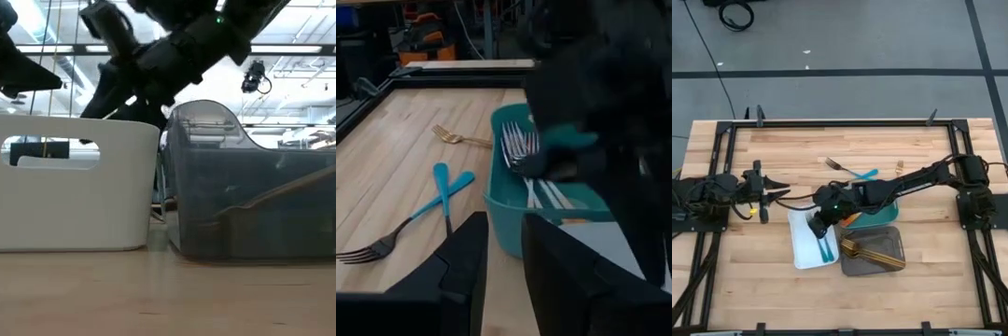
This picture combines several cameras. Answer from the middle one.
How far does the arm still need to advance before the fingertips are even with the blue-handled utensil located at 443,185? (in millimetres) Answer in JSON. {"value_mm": 311}
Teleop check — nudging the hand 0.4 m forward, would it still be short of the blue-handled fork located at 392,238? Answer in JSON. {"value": false}
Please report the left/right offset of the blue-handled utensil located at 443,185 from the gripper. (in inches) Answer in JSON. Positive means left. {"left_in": 2.2}
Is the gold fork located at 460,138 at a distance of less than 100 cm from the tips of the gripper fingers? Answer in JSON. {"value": true}
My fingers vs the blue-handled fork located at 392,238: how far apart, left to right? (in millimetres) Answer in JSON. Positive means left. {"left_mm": 106}
